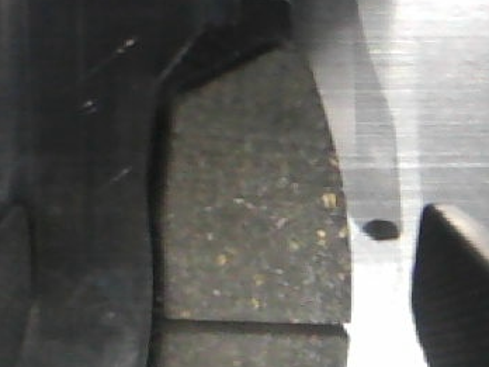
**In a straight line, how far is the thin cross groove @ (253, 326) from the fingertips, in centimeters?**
1.9 centimeters, roughly.

